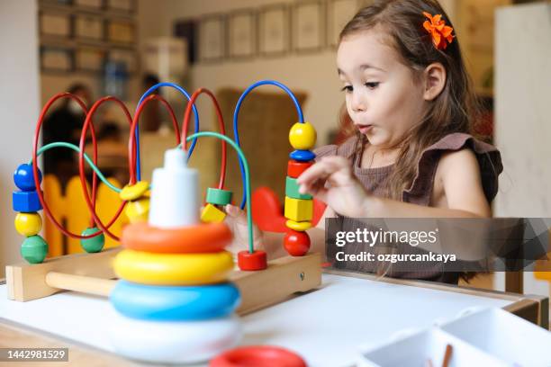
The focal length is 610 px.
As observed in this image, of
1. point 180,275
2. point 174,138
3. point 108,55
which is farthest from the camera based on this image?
point 108,55

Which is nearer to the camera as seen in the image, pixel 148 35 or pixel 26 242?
pixel 26 242

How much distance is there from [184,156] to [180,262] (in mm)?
82

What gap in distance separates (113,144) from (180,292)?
4044mm

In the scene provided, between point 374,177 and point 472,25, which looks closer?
point 374,177

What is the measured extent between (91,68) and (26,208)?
487 cm

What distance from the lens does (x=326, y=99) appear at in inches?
183

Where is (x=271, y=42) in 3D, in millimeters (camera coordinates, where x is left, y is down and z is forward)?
(34, -1171, 5090)

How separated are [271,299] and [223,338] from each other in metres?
0.19

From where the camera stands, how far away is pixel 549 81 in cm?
197

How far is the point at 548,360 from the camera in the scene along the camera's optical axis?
0.51 meters

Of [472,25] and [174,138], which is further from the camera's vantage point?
[472,25]

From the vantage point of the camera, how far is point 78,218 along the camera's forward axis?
6.91 ft

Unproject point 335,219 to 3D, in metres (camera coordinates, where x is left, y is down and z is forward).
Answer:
(-0.10, 0.06, 1.03)

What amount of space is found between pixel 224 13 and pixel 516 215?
3.95 metres

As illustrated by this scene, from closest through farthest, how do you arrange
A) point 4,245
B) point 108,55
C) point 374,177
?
point 374,177, point 4,245, point 108,55

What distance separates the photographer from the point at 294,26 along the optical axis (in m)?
4.93

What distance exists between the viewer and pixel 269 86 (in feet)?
14.1

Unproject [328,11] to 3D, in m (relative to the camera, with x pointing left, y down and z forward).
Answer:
(-0.40, -1.32, 4.70)

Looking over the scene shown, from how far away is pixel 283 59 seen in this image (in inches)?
196

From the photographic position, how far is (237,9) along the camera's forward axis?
5.32 m

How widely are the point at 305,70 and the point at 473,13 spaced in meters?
1.30

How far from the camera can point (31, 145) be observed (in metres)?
2.13
